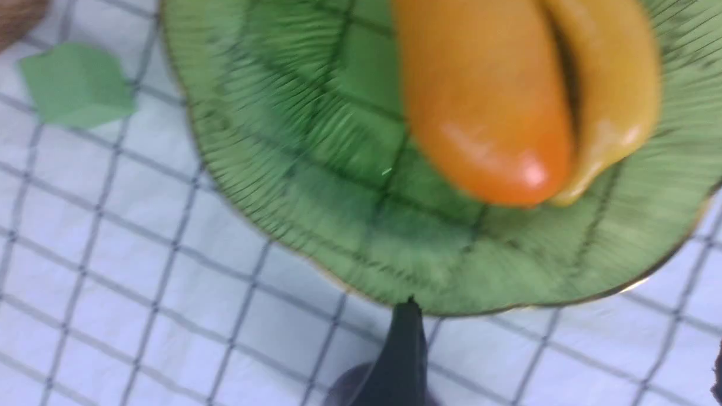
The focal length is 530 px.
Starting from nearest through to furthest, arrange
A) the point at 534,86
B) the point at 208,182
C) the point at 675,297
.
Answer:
the point at 534,86 → the point at 675,297 → the point at 208,182

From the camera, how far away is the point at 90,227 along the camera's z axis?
0.300 m

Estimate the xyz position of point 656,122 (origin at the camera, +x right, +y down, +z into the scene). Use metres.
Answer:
(0.127, -0.035, 0.230)

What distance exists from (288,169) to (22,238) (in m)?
0.164

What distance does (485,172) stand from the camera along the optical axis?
216mm

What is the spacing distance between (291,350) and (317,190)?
8.8cm

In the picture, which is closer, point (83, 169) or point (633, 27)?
point (633, 27)

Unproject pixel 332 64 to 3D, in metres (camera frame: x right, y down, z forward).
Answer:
(-0.015, -0.071, 0.275)

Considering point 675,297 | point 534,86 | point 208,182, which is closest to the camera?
point 534,86

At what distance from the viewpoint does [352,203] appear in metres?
0.270

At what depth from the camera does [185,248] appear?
293 millimetres

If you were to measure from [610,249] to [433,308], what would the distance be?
80 millimetres

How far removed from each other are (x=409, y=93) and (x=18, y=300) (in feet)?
0.843

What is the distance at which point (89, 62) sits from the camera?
0.870ft

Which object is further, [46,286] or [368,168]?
[46,286]

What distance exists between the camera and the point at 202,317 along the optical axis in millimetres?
294

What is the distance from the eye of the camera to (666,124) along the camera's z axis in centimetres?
22.8

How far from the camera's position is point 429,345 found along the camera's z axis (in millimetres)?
273

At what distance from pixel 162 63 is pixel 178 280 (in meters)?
0.117

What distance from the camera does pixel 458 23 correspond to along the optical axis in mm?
211

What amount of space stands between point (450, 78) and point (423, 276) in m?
0.094

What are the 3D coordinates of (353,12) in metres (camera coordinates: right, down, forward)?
(-0.004, -0.096, 0.272)
